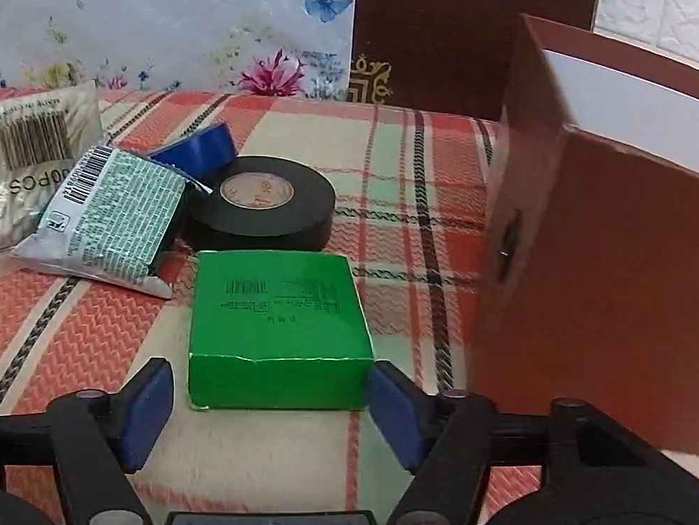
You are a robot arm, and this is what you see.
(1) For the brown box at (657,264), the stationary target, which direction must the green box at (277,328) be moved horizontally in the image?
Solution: right
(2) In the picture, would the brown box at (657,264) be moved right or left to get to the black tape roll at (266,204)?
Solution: left
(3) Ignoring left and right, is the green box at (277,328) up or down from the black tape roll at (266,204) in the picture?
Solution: down
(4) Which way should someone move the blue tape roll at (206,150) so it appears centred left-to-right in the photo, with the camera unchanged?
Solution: right
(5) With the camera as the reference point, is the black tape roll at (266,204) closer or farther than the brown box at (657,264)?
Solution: farther
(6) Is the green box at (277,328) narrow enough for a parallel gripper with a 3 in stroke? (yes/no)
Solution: yes
